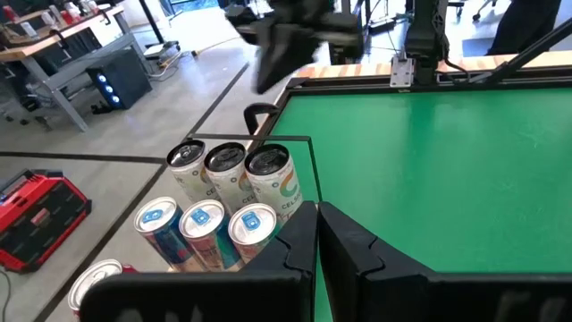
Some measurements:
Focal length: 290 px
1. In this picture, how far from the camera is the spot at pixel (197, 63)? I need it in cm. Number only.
350.7
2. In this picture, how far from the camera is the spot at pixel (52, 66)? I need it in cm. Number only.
245.7
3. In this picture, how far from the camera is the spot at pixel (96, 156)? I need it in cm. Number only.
236.7
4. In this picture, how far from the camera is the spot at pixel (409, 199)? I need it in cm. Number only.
49.8
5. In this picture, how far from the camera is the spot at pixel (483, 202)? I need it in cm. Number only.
46.3
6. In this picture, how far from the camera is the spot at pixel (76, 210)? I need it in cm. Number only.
181.6
